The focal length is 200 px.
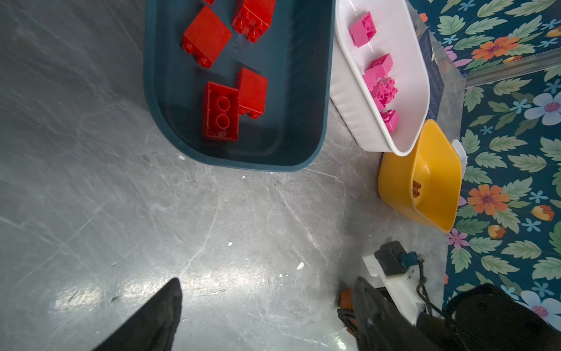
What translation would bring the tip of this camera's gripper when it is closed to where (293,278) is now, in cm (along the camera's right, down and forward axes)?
(2.9, 8.4, 18.0)

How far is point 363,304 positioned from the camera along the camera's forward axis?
0.086 metres

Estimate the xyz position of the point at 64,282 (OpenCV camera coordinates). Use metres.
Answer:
(-0.162, 0.078, 0.152)

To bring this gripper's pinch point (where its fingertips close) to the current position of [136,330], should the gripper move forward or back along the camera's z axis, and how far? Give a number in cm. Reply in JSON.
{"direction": "back", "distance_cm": 2.9}

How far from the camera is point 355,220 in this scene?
34.7cm

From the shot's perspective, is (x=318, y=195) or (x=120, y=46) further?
(x=318, y=195)

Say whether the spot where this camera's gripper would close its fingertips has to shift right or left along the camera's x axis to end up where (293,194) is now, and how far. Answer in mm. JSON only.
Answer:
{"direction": "right", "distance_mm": 28}

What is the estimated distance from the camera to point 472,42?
1.744ft

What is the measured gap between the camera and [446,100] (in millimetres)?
564

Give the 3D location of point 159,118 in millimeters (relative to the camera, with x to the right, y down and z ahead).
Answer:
(-73, -35, 125)

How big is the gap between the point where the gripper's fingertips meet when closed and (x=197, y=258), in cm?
13.8

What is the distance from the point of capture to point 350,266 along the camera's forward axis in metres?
0.345

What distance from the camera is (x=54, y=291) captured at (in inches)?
5.87

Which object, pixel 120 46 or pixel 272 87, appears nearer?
pixel 120 46

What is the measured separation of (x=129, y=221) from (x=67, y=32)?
14.5 centimetres

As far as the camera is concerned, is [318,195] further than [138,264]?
Yes

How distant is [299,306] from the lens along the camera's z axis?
284mm

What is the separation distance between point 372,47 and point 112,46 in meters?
0.375

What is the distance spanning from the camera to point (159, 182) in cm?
18.4

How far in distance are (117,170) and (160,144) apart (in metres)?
0.040

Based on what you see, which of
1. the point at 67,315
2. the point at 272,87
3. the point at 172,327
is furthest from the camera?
the point at 272,87

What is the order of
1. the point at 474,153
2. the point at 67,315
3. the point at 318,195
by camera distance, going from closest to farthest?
the point at 67,315 → the point at 318,195 → the point at 474,153

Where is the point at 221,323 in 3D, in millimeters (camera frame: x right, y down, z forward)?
(-58, 155, 222)

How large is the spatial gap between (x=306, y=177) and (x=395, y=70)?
0.854ft

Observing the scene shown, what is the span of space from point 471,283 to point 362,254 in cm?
53.5

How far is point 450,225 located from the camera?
16.63 inches

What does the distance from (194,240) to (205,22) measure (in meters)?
0.199
